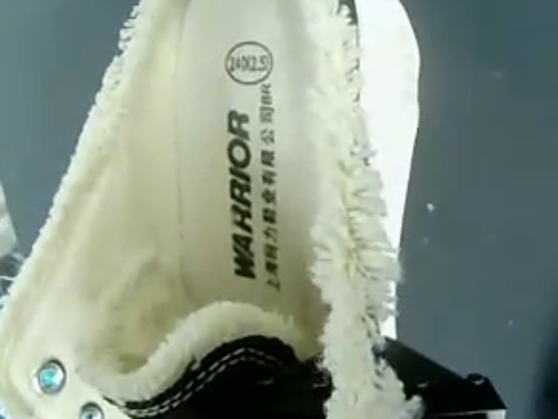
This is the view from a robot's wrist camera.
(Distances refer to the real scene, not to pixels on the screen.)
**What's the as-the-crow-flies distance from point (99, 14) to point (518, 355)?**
around 0.488 metres

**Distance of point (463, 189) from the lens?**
around 0.248 metres

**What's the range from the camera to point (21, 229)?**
around 0.539 metres

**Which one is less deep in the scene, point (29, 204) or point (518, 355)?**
point (518, 355)

